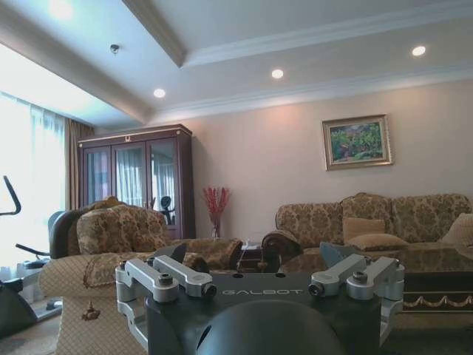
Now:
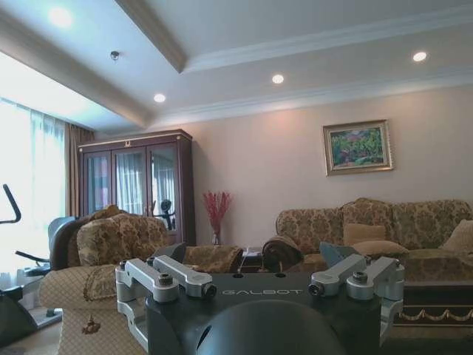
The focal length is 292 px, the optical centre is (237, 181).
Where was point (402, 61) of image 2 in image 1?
[401, 56]
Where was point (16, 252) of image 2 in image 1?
[16, 245]
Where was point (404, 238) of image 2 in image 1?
[403, 232]
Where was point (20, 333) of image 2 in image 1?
[20, 325]
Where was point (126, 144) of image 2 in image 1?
[126, 139]
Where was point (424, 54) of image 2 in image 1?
[423, 48]
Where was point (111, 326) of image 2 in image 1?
[110, 314]
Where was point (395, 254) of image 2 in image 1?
[394, 246]
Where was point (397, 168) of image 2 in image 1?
[396, 163]
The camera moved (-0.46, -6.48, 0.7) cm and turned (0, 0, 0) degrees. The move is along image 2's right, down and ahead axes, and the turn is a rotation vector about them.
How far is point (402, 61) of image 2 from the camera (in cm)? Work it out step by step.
In image 1: (401, 56)
Lens distortion: small
Without the rotation = (401, 56) rotated by (0, 0, 0) degrees = (401, 56)
Disparity in y = 56 - 61 = -5 px, too small to triangulate
Estimated depth ≈ 322.3 cm
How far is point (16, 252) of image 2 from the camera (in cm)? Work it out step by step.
In image 1: (16, 245)
Lens distortion: small
Without the rotation = (16, 245) rotated by (0, 0, 0) degrees = (16, 245)
Disparity in y = 245 - 252 = -7 px, too small to triangulate
Estimated depth ≈ 273.0 cm
